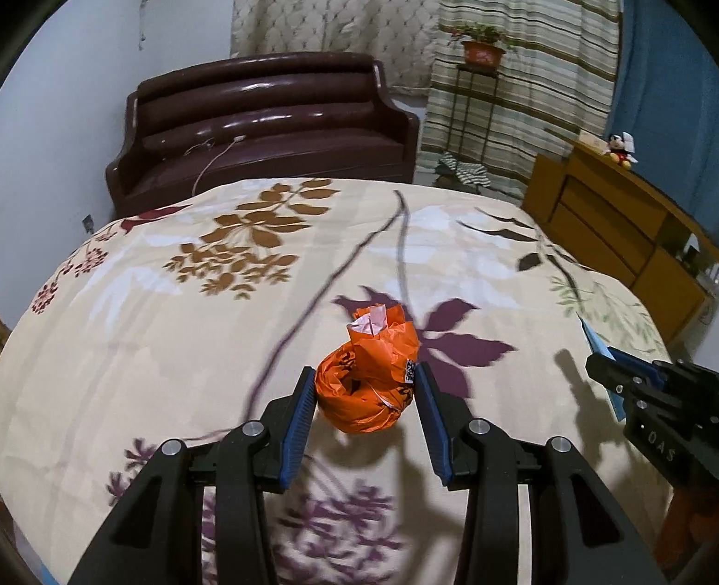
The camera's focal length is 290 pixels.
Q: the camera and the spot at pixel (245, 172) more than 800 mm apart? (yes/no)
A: Yes.
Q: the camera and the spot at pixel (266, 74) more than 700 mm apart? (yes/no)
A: Yes.
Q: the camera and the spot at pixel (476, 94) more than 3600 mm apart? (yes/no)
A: No.
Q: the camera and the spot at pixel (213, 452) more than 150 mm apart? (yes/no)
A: No.
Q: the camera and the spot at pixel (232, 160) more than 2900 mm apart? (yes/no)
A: No.
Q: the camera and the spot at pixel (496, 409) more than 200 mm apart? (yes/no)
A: No.
